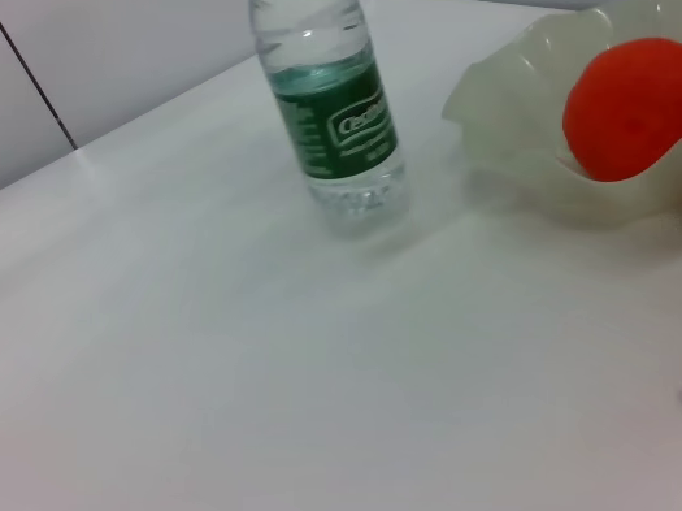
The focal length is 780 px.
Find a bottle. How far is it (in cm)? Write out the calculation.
Pixel: (316, 53)
Edges: (265, 71), (370, 43)
Span in the image = sqrt((370 - 265)^2 + (71 - 43)^2) = 109 px
Real span: about 5.9 cm
Distance = focal length * real span / span in the image = 780 * 5.9 / 109 = 42.2 cm
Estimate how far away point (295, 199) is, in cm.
57.7
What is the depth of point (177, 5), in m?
0.89
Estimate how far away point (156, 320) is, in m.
0.51
